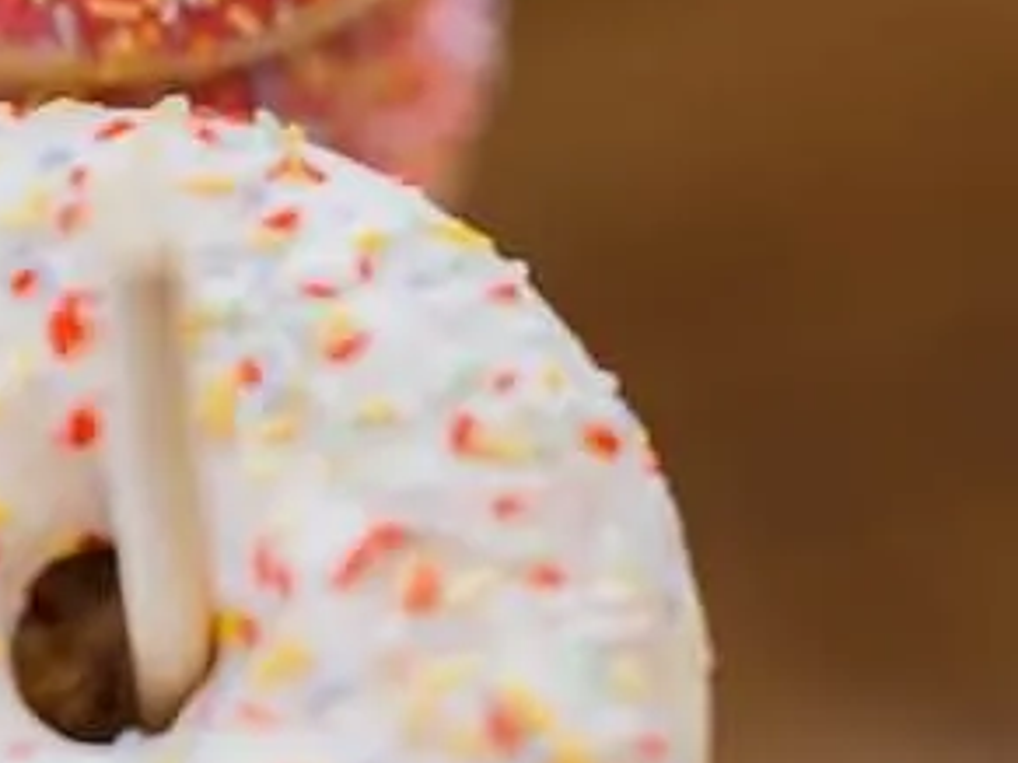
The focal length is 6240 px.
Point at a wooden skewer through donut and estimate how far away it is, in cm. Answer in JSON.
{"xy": [155, 470], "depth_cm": 44.5}
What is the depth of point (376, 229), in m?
0.48
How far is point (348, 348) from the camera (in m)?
0.47
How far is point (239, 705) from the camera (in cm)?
45.2
